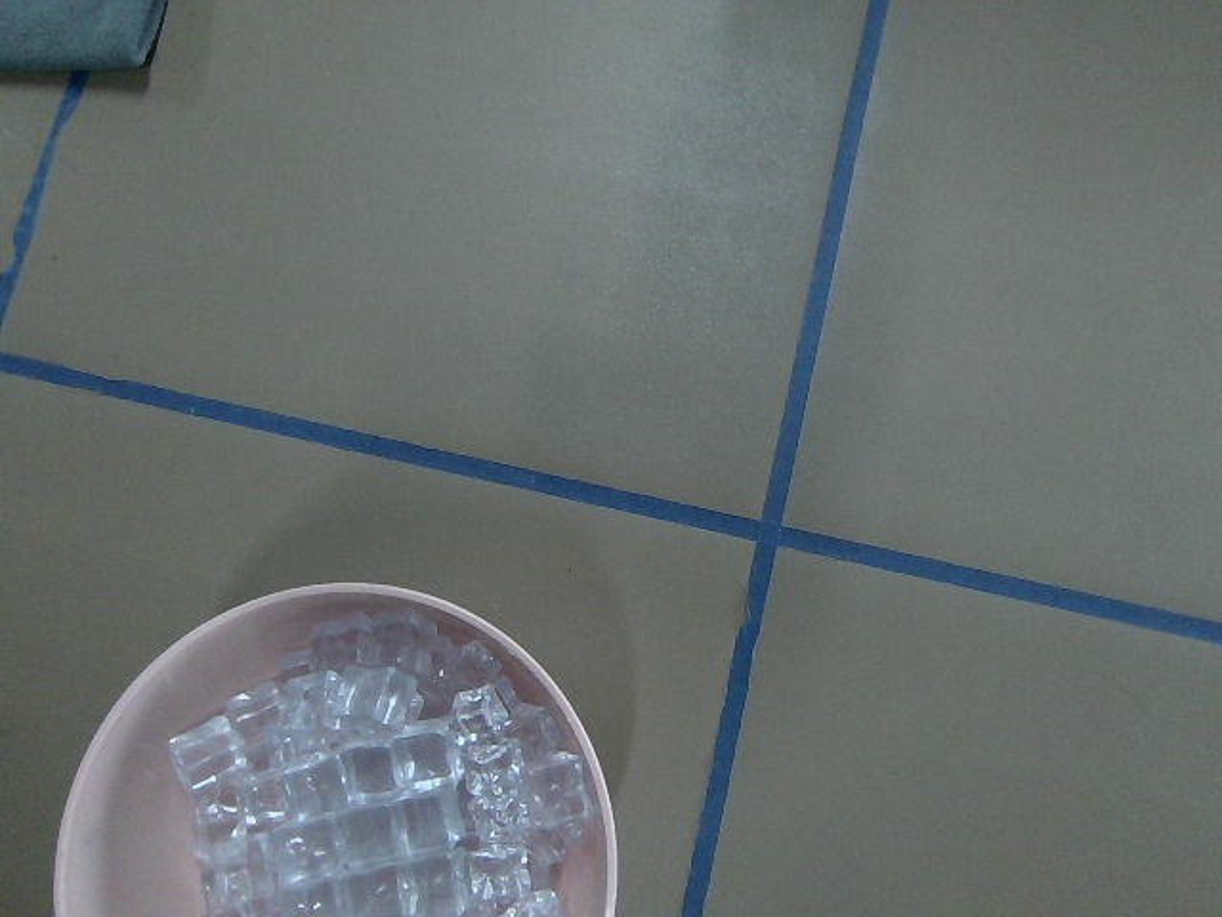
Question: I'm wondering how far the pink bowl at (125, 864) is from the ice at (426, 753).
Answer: 12 centimetres

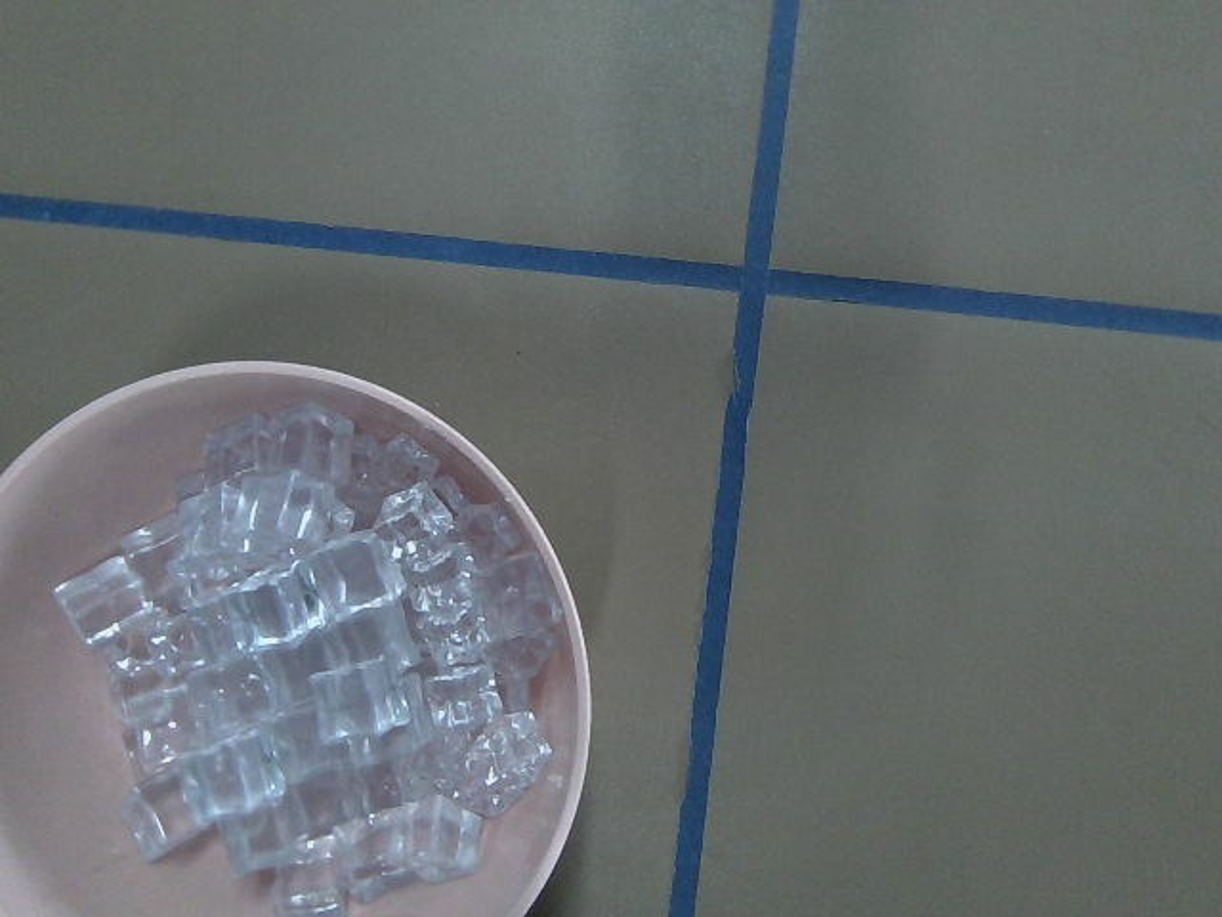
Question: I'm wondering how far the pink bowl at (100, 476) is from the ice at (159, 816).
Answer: 12 centimetres

